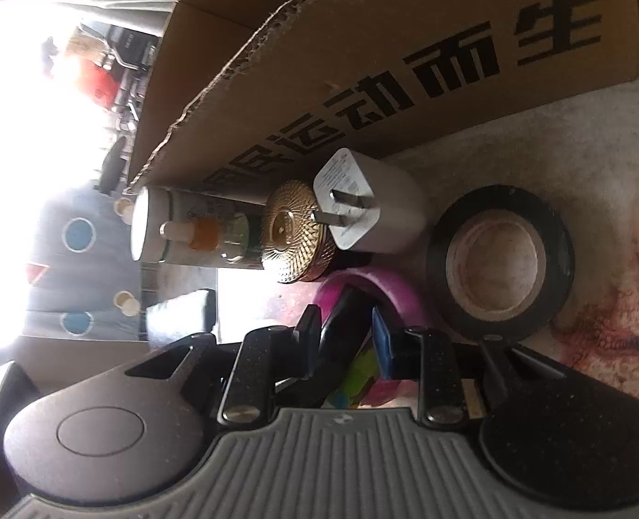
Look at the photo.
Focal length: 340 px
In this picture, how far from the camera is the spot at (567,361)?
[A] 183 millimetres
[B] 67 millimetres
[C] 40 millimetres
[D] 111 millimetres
[D]
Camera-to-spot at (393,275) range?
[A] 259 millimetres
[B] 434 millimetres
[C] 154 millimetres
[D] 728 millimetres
[C]
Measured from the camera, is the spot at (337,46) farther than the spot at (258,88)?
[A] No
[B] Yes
[A]
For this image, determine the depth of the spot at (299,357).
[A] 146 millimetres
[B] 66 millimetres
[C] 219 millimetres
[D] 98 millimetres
[D]
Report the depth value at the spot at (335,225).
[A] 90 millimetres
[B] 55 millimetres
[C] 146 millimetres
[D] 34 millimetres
[C]
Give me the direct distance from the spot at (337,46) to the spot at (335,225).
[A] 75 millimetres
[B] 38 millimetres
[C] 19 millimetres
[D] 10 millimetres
[A]
